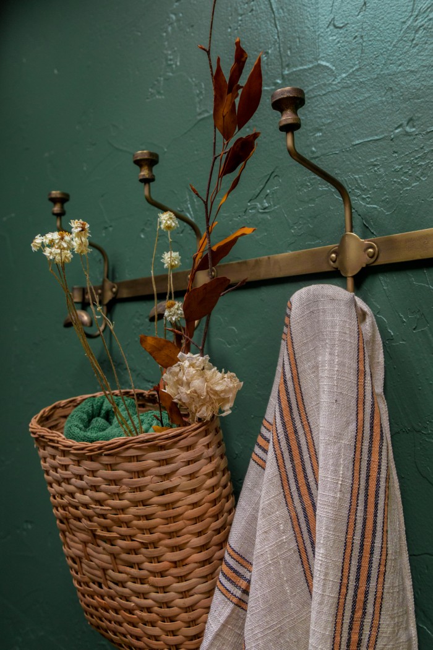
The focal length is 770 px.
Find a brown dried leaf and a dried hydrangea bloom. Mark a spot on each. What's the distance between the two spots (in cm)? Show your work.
Brown dried leaf: at (219, 96), depth ≈ 75.1 cm
Dried hydrangea bloom: at (201, 387), depth ≈ 74.3 cm
Difference in the image plane ≈ 28.4 cm
Depth difference = 75.1 - 74.3 = 0.8 cm
Straight-line distance = sqrt(difference in the image plane^2 + depth difference^2) = sqrt(28.4^2 + 0.8^2) = 28.4 cm
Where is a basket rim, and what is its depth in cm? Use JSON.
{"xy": [114, 442], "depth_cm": 74.4}
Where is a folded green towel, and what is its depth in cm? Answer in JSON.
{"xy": [105, 420], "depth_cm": 87.6}
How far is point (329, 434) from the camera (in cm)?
69.0
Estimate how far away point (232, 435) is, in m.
0.93
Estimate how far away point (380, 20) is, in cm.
81.0
